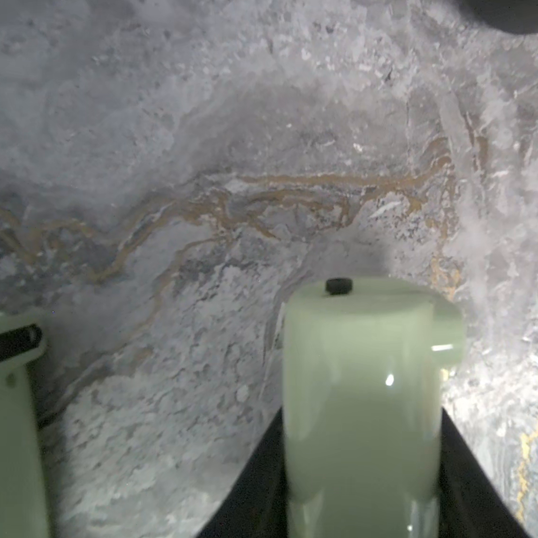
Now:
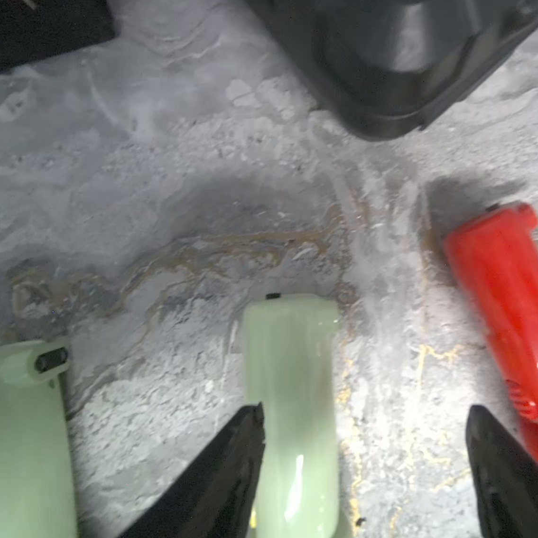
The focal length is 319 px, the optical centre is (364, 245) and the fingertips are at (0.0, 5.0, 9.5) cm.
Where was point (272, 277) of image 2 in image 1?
[339, 241]
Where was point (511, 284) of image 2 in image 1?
out of view
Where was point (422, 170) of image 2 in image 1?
out of view
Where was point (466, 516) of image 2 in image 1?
out of view
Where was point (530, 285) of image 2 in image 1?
out of view
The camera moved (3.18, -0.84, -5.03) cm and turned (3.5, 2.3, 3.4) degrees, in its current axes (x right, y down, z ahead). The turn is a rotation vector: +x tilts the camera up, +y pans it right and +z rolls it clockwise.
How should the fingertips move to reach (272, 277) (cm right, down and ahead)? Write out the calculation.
In image 1: (339, 241)
Lens distortion: small
Without the rotation = (339, 241) rotated by (-3.5, -2.3, -3.4) degrees = (326, 262)
Parallax in x = 326 - 272 = 54 px
Pixels from centre = 326 - 364 = -38 px
Depth = (focal length * move right - pixels from centre * move ahead) / parallax = (319 * 3.18 - (-38) * (-5.03)) / 54 = (1014.42 - 191.14) / 54 = 823.28 / 54 = 15.2 cm
Right of the camera = (x - centre x) * depth / focal length = (272 - 364) * 15.2 / 319 = -4.4 cm
Down from the camera = (y - centre y) * depth / focal length = (277 - 245) * 15.2 / 319 = 1.5 cm
Offset = (right, down, depth) - fingertips = (-4.4, 1.5, 15.2) - (0.0, 5.0, 9.5) = (-4.4, -3.5, 5.7) cm
Between the fingers? no
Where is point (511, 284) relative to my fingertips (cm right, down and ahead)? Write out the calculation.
In image 1: out of view, so can't triangulate
Estimated depth ≈ 13.1 cm
Right of the camera = (x - centre x) * depth / focal length = (511 - 364) * 13.1 / 319 = 6.0 cm
Down from the camera = (y - centre y) * depth / focal length = (284 - 245) * 13.1 / 319 = 1.6 cm
Offset = (right, down, depth) - fingertips = (6.0, 1.6, 13.1) - (0.0, 5.0, 9.5) = (6.0, -3.4, 3.6) cm
Between the fingers? no
